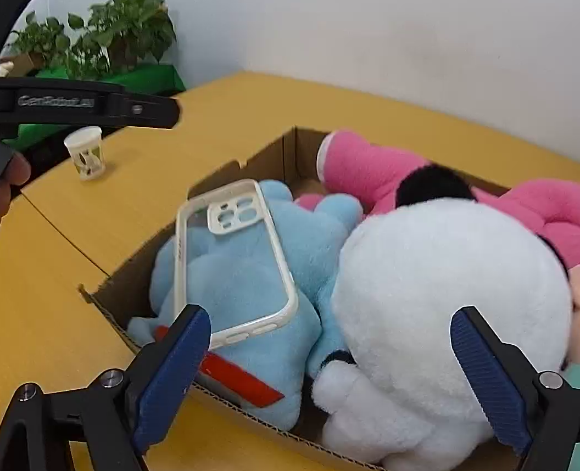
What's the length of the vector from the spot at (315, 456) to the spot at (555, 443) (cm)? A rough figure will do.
The distance is about 18 cm.
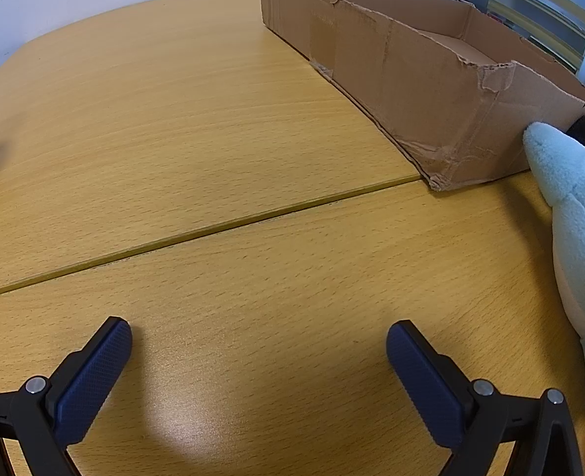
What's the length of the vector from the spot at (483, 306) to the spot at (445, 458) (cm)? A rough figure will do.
The distance is about 8 cm.
